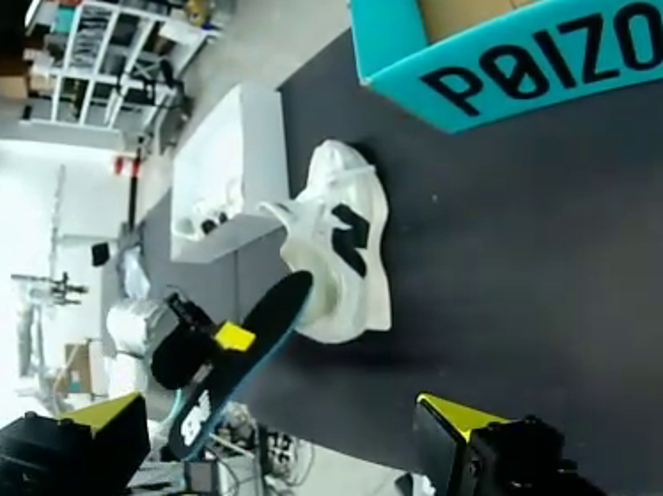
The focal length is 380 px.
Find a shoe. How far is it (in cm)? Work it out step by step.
Position in the image: (334, 222)
Edge pixels: (281, 256), (384, 227)
Apparent size = sqrt((384 - 281)^2 + (256 - 227)^2) = 107 px
Physical size: about 14.3 cm
Depth = focal length * physical size / apparent size = 380 * 14.3 / 107 = 50.8 cm
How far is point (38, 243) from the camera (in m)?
3.986
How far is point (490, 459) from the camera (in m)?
0.065
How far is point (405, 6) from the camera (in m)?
0.397
